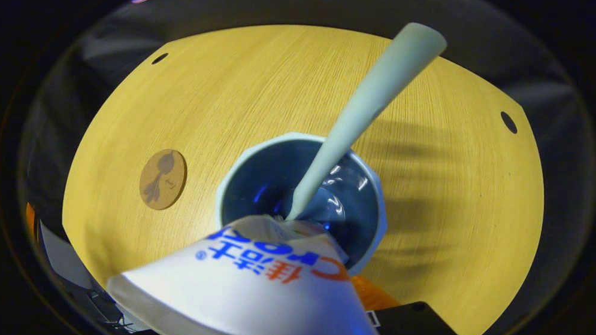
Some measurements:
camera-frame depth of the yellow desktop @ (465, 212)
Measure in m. Approx. 0.16m.
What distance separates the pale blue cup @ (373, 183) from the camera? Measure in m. Approx. 0.08m.
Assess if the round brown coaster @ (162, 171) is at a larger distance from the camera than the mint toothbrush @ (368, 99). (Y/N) Y.
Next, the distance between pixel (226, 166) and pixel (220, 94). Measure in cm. Approx. 13cm.
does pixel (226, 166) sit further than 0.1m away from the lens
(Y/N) Y.
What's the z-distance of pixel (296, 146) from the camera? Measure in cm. Approx. 10cm.
